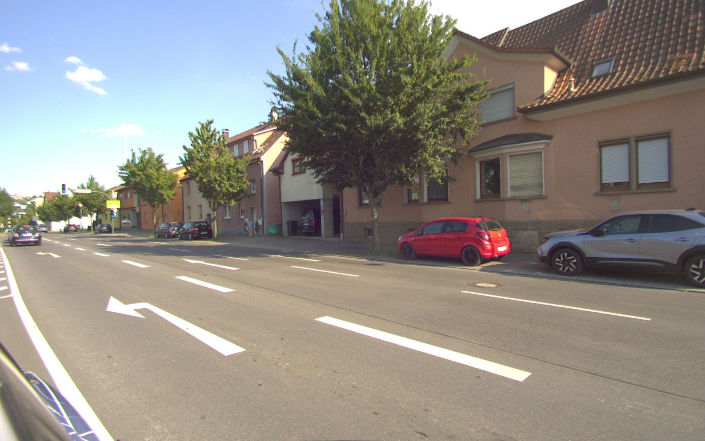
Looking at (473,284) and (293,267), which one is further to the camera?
(293,267)

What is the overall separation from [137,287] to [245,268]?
3.93 meters

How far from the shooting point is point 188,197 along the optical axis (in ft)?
132

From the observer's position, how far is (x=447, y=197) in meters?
16.1

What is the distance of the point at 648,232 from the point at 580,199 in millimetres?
4112

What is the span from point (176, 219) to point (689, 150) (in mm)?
47470

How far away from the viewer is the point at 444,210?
51.9 ft

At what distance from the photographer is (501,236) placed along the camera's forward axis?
36.9 ft

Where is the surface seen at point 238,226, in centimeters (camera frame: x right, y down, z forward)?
(-946, 62, 3189)

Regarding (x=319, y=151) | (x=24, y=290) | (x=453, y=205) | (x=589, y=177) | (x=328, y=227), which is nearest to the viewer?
(x=24, y=290)

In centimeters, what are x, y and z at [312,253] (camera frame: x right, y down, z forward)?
(-169, 163, 1800)

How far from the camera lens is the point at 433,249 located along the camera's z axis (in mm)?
12176

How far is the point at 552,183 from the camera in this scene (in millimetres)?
12537

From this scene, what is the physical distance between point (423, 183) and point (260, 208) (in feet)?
53.1

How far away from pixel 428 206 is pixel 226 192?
16509 millimetres

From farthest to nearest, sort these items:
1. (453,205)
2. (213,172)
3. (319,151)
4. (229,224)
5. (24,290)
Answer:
(229,224), (213,172), (453,205), (319,151), (24,290)

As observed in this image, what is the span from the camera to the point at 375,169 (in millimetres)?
16141

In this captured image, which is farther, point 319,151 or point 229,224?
point 229,224

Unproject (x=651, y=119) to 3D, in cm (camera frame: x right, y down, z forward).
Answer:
(871, -276, 1047)

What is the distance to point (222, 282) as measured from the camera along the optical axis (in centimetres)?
948

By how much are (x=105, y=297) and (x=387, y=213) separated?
1302 centimetres

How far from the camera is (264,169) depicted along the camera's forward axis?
28.6 metres

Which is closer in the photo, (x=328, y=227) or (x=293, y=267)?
(x=293, y=267)
